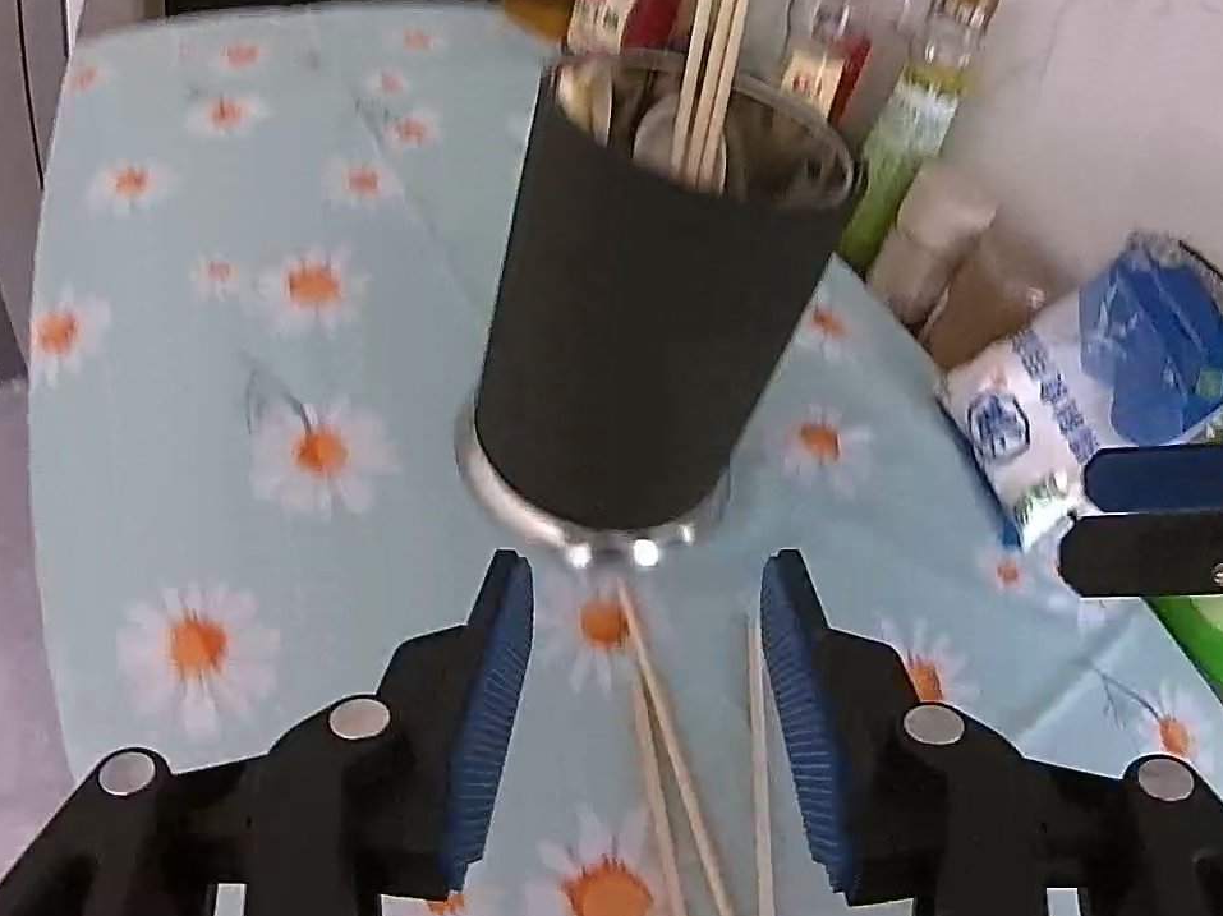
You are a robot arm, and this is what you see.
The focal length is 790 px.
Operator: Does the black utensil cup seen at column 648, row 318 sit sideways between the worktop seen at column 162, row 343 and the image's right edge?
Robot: yes
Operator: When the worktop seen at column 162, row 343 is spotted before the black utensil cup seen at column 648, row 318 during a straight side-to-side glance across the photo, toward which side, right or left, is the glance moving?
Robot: right
